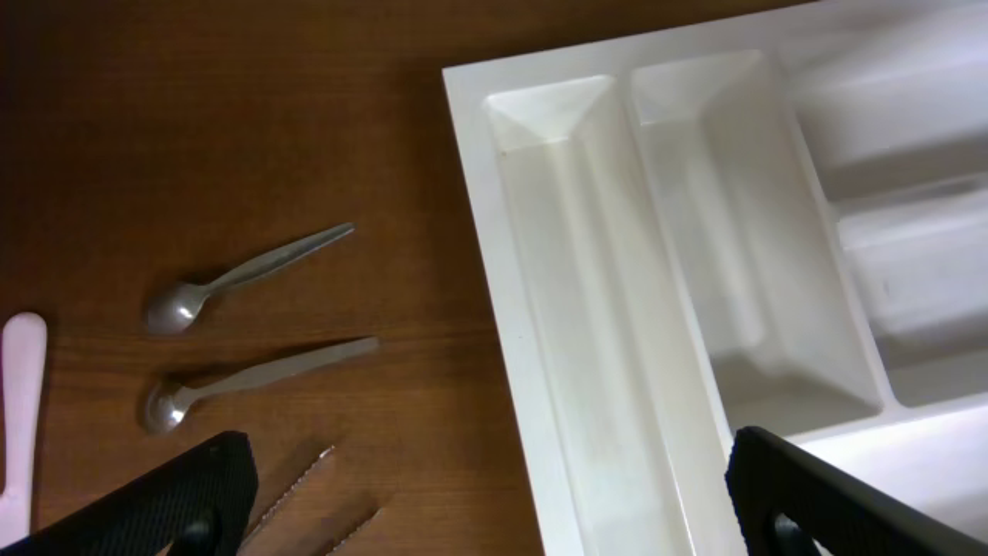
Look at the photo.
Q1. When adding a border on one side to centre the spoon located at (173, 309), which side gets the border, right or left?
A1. left

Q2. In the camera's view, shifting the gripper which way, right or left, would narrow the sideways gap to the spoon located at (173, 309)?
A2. left

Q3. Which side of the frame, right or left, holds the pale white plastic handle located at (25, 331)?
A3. left

